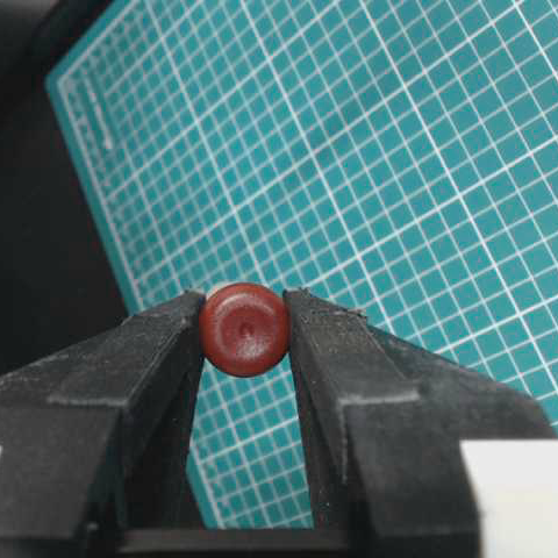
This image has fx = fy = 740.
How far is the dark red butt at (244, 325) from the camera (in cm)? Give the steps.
True size ≈ 1.9 cm
Opposite edges: (244, 283), (244, 377)
Size in the image = 377 − 283 = 94 px
Distance from the camera = focal length × true size ÷ size in the image = 740 × 1.9 ÷ 94 = 15.0 cm
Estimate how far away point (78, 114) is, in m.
0.429
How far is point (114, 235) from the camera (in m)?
0.412
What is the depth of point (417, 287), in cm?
29.7
